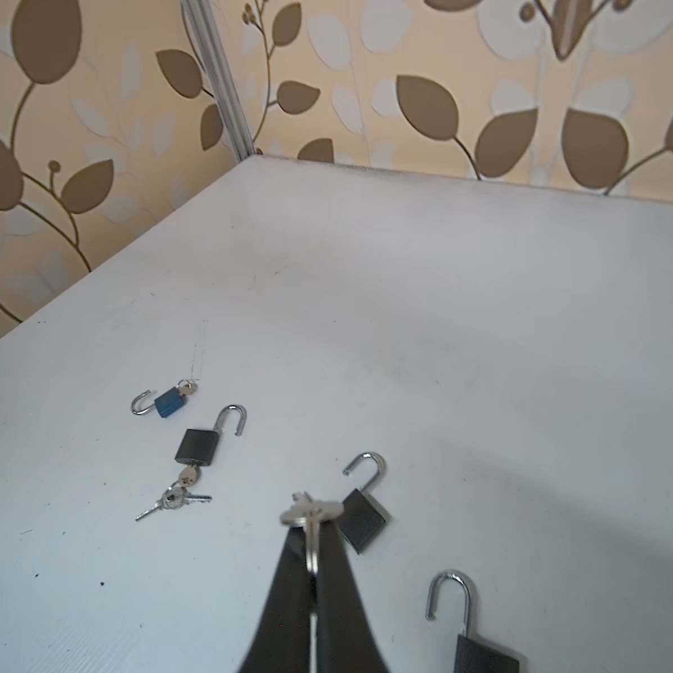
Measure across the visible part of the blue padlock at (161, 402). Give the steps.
Physical size ≈ 6.8 cm
Edge pixels: (131, 411), (192, 393)
Size in pixels = √((192 − 131)² + (411 − 393)²) = 64 px
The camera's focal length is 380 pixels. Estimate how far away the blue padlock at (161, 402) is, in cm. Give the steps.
Distance = focal length × physical size ÷ size in pixels = 380 × 6.8 ÷ 64 = 40.4 cm
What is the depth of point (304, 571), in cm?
7.5
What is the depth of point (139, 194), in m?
0.719
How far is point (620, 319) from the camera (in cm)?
34.3
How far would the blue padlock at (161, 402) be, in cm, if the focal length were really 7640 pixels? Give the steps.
Distance = focal length × physical size ÷ size in pixels = 7640 × 6.8 ÷ 64 = 811.8 cm
